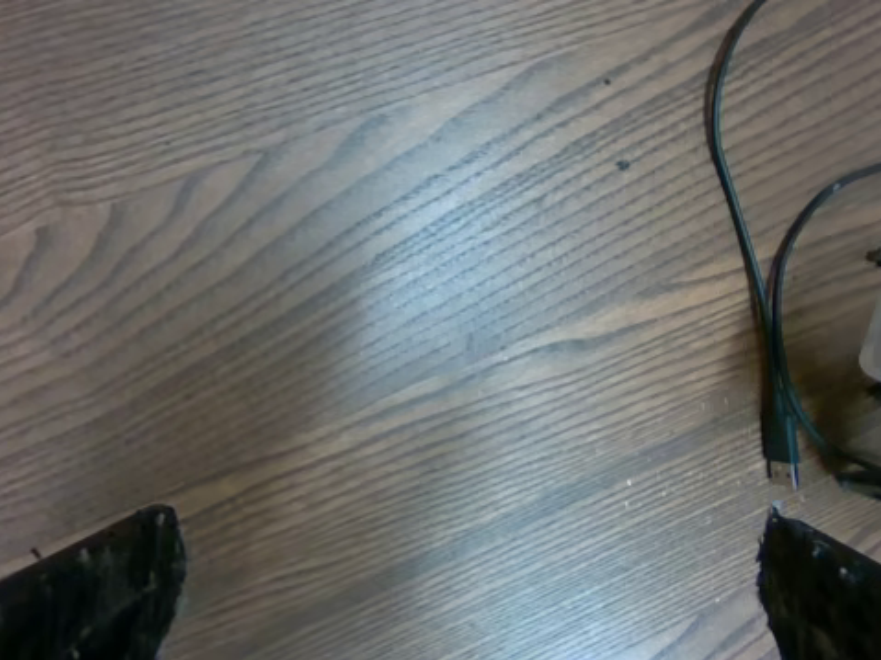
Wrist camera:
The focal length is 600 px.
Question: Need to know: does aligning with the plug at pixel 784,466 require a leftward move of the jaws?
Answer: No

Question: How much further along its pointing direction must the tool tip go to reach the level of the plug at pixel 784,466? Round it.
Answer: About 18 centimeters

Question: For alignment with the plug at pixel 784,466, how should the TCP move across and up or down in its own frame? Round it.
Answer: 16 centimeters right, 13 centimeters down

